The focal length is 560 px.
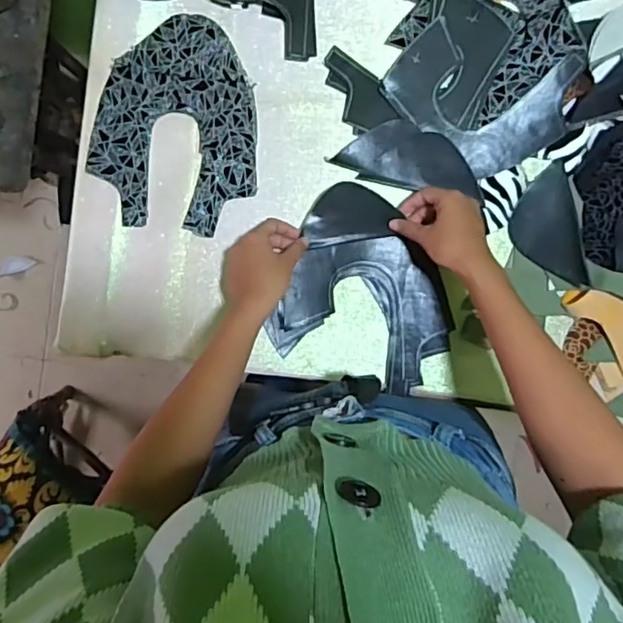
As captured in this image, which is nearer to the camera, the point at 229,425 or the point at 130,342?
the point at 229,425

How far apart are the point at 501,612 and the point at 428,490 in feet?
0.262

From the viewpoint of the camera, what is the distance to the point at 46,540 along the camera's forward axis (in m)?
0.329

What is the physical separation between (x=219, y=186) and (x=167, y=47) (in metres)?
0.166

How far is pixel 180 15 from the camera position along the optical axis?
60.5 cm

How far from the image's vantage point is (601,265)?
624mm

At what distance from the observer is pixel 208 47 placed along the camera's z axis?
0.602m

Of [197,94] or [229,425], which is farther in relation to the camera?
[197,94]

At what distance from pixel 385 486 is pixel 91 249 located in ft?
1.583

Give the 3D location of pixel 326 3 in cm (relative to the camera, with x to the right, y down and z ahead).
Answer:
(1.7, -35.9, 63.2)

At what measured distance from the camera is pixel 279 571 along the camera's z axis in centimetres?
25.9

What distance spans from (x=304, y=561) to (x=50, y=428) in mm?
1151

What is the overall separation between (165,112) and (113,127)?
0.205 ft

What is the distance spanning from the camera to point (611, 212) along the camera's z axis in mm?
616

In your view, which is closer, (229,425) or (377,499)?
(377,499)

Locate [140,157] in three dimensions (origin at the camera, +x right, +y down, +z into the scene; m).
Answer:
(-0.202, -0.182, 0.632)

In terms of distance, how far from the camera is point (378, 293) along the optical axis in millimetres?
654

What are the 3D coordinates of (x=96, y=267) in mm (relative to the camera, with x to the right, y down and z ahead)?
(-261, -54, 653)

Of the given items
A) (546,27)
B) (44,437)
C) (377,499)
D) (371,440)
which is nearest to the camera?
(377,499)

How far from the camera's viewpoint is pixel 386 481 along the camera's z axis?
323mm

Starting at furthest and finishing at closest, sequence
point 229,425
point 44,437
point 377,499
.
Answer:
point 44,437 → point 229,425 → point 377,499

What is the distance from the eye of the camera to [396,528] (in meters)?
0.286

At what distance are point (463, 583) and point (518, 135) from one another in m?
0.506
